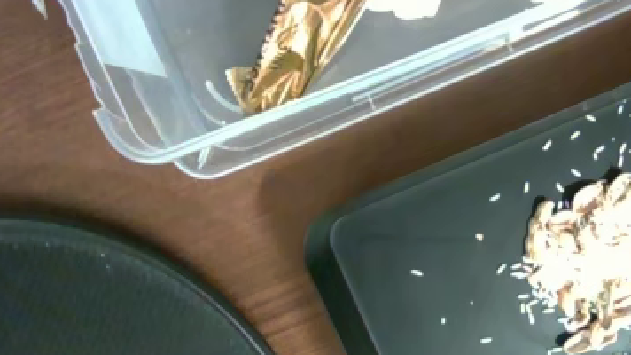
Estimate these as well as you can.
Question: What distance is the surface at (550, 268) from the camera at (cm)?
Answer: Around 32.2 centimetres.

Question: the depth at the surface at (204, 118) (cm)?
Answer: It's roughly 34.7 centimetres from the lens.

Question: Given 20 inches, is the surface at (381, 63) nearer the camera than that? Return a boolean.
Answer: true

